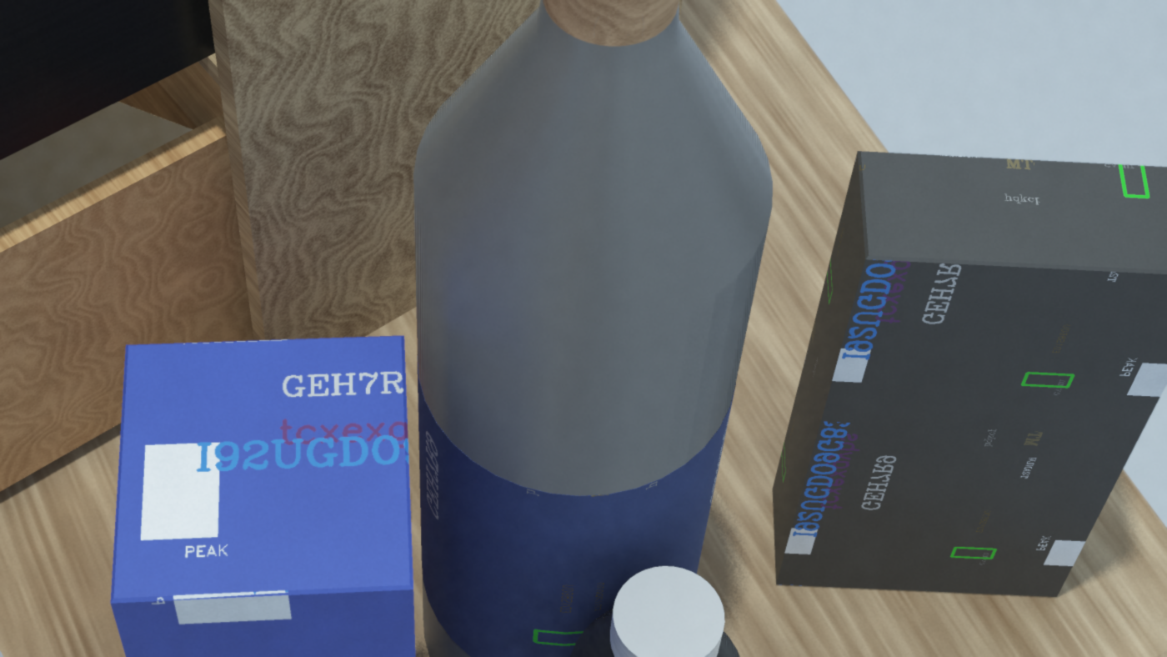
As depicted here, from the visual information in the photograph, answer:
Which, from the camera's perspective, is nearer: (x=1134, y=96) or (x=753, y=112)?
(x=753, y=112)

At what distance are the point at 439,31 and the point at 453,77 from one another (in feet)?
0.086

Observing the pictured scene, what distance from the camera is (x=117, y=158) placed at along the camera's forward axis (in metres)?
0.748

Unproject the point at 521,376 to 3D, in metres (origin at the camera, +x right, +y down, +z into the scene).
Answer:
(-0.015, 0.012, 0.496)

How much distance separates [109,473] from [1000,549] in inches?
12.06

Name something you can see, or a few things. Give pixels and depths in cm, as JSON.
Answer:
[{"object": "box", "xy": [973, 373], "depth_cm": 59.2}]

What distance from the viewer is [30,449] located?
689 millimetres

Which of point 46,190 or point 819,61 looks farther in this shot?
point 819,61

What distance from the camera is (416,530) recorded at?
0.704 meters

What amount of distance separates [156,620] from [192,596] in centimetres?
1.4

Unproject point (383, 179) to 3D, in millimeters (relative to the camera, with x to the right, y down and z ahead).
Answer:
(-68, -50, 687)

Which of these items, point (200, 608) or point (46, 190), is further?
point (46, 190)

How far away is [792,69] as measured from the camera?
2.752 ft

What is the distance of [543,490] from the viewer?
53.6 cm

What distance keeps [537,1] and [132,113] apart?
0.586 feet

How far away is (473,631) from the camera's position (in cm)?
61.9

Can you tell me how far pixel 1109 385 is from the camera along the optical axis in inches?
23.45

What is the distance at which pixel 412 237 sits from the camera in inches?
28.49
